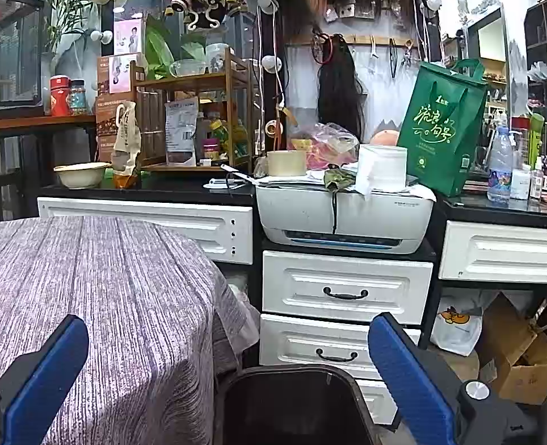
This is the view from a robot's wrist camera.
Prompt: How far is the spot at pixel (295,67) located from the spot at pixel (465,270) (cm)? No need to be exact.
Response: 83 cm.

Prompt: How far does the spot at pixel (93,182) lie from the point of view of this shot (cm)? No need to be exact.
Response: 99 cm.

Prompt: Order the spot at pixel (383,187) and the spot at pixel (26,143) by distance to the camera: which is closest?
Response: The spot at pixel (383,187).

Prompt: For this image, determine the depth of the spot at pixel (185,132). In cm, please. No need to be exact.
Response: 106 cm.

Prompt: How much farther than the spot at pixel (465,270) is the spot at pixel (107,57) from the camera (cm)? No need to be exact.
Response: 35 cm.

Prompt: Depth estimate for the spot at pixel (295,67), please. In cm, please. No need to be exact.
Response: 111 cm.

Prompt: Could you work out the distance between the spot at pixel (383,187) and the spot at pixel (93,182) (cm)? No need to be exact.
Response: 85 cm.

